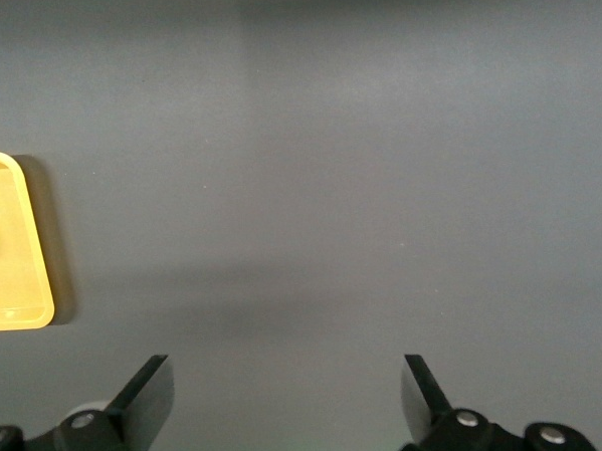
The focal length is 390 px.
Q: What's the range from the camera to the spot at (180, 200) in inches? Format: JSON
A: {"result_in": 22.2}
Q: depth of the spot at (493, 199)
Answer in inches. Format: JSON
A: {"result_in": 21.1}
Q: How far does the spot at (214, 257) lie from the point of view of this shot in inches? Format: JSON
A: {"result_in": 22.7}
